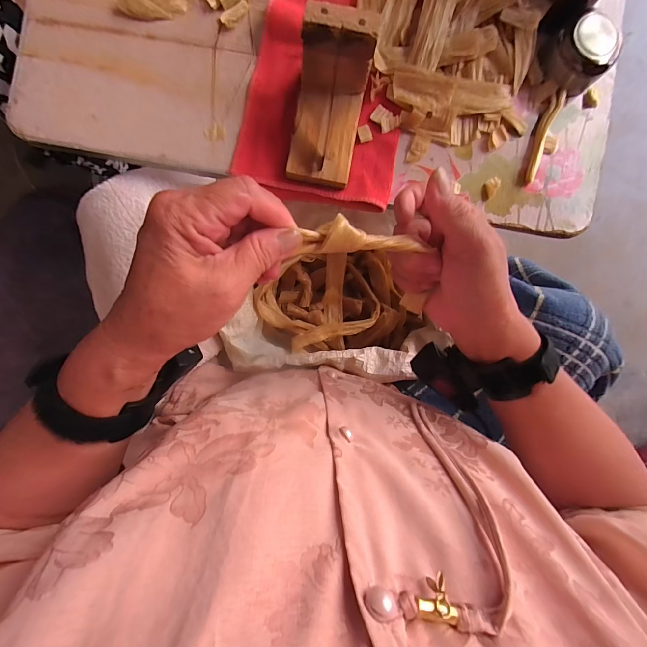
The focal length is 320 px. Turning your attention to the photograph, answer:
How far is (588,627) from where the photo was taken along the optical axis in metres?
0.142

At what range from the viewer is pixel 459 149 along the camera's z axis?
33.7 centimetres

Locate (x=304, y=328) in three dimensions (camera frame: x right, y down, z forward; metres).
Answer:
(-0.026, 0.006, 0.434)

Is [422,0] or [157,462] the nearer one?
[157,462]

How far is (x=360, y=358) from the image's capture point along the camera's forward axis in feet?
1.303

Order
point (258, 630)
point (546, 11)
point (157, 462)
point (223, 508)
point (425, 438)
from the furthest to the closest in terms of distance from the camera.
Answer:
point (546, 11) → point (425, 438) → point (157, 462) → point (223, 508) → point (258, 630)

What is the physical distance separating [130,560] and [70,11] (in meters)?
0.477

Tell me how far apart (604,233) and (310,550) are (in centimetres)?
109.0

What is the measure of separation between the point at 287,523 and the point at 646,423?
1.097m

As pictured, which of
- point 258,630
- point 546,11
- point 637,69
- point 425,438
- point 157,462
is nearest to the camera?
point 258,630

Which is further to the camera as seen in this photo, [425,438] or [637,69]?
[637,69]

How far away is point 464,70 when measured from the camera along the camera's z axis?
1.071ft

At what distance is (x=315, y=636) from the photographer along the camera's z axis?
4.72 inches

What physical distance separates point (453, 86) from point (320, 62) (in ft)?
0.436

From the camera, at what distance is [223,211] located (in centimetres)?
16.5

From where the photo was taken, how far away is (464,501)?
190mm

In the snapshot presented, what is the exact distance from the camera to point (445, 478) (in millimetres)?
204

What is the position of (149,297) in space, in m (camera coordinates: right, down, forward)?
(-0.088, -0.013, 0.161)

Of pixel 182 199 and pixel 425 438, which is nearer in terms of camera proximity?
pixel 182 199

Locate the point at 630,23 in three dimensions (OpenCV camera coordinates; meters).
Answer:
(0.760, -0.744, 0.818)

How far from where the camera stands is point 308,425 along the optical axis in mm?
218

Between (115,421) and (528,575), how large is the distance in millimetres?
247

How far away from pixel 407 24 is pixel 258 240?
301 mm
